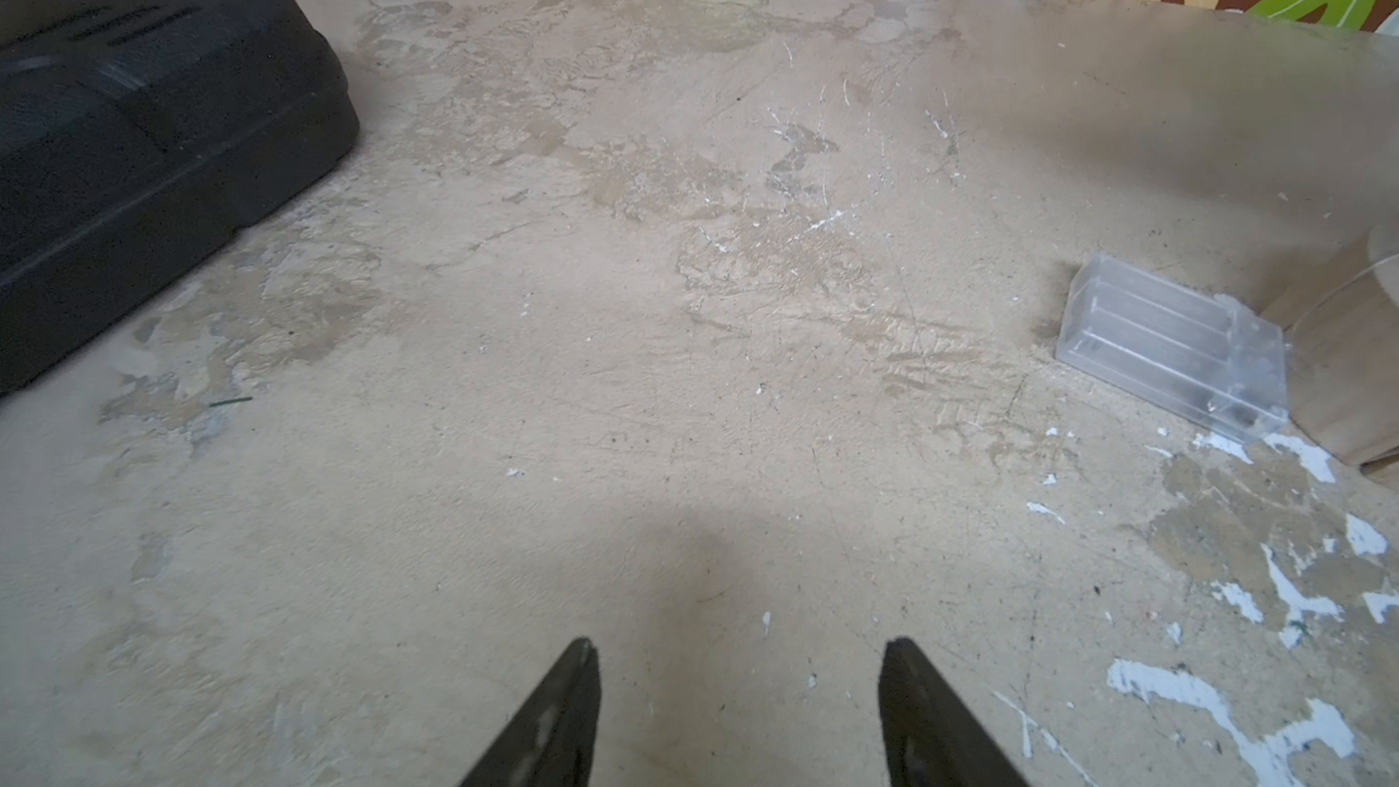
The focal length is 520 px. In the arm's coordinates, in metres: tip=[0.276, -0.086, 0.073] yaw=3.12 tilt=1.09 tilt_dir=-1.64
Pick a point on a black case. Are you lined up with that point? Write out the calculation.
Black case: pixel (178, 113)
Spot straight below the gripper: (722, 707)
Error right in the picture ≈ -0.200 m
Error up in the picture ≈ 0.164 m
Picture right, in the arm's axes = (cos(yaw), sin(yaw)) = (cos(3.12), sin(3.12)) = (-1.000, 0.022)
Picture up, in the arm's axes = (-sin(yaw), cos(yaw)) = (-0.022, -1.000)
Move = error right × picture right + error up × picture up = -0.200 × (-1.000, 0.022) + 0.164 × (-0.022, -1.000) = (0.196, -0.168) m
Target = tip + move = (0.276, -0.086) + (0.196, -0.168) = (0.472, -0.254) m
Length of the move = √(0.196² + (-0.168)²) = 0.258 m
Lined up (within 0.02 m)? 0.258 ≥ 0.02, so no
